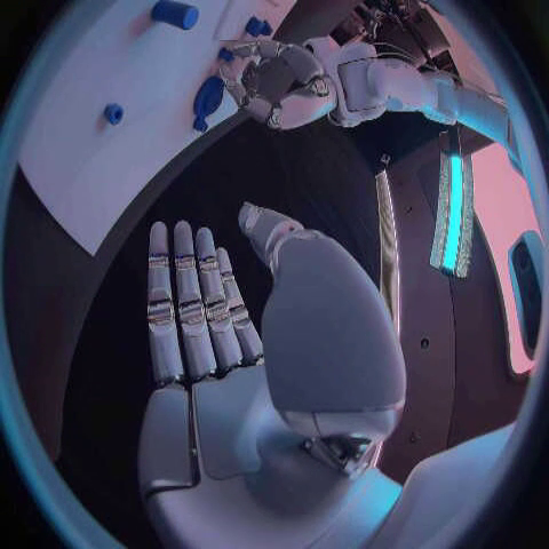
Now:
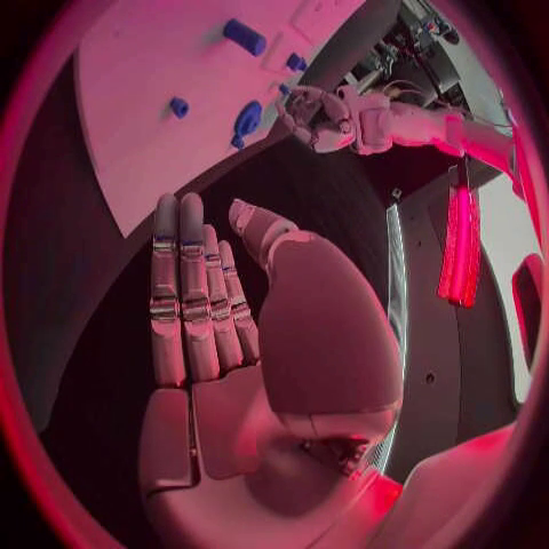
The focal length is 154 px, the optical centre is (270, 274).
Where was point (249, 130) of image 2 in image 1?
[210, 110]
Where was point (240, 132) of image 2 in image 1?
[201, 113]
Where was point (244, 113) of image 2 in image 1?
[201, 92]
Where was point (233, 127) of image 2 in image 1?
[193, 109]
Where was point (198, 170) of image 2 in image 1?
[159, 166]
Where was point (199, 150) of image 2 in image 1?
[154, 145]
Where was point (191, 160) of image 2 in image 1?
[147, 158]
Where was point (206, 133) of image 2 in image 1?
[158, 125]
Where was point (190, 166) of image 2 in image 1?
[147, 164]
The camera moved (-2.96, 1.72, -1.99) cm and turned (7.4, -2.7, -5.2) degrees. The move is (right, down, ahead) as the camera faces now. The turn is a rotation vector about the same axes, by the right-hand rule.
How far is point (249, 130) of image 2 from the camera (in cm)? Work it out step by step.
In image 1: (210, 110)
Lens distortion: too large to triangulate
Depth: about 23.0 cm
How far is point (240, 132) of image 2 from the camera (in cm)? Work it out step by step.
In image 1: (201, 113)
Lens distortion: too large to triangulate
Depth: about 22.4 cm
